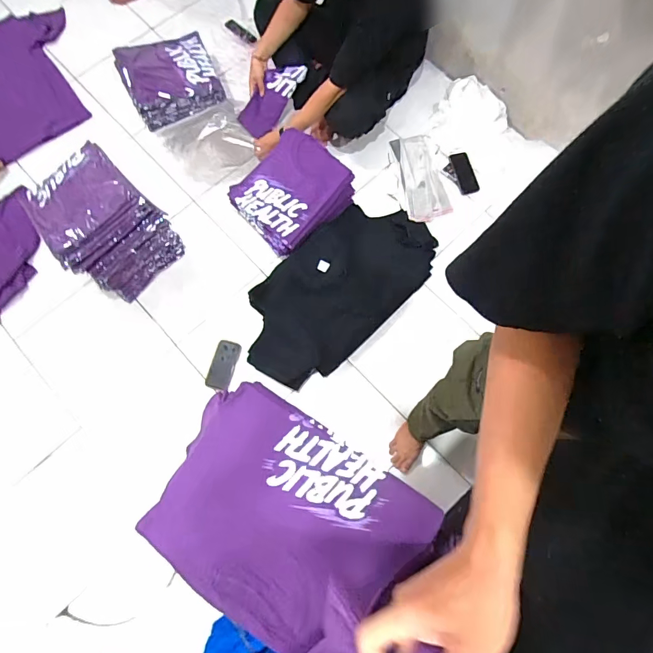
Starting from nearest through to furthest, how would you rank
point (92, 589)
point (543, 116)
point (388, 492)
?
point (388, 492) < point (92, 589) < point (543, 116)

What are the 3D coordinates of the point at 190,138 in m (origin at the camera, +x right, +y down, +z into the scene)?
(-0.515, -0.711, 1.498)

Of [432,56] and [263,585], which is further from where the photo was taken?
[432,56]

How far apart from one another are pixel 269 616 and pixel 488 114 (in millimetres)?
1718

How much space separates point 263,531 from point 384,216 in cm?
108.9

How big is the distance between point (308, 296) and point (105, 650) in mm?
1159

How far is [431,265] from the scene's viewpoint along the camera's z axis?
136.3 centimetres

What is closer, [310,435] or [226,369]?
[310,435]

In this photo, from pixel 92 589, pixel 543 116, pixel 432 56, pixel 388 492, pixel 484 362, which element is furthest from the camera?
pixel 432 56

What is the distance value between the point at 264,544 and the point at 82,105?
168.5 centimetres

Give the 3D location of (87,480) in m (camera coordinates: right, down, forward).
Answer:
(-0.770, 0.496, 1.277)

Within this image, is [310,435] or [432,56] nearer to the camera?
[310,435]

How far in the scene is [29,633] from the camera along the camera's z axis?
1083 mm

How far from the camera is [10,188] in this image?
1426 mm

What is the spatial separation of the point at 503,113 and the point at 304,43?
78.7cm

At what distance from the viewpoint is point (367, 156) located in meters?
1.53

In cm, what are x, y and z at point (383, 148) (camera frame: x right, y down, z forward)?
(22.0, -68.2, 152.2)

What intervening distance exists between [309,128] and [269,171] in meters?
0.26

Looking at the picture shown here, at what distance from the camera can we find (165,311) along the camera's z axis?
136.1 cm

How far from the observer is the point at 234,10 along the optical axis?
1622 mm

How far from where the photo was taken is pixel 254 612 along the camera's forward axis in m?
0.74

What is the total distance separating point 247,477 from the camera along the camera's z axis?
0.83 meters

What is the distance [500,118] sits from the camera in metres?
1.51
